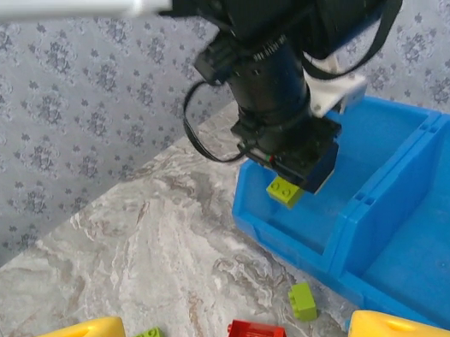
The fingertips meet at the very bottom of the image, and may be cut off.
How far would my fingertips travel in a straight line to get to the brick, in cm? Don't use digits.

Twenty-eight centimetres

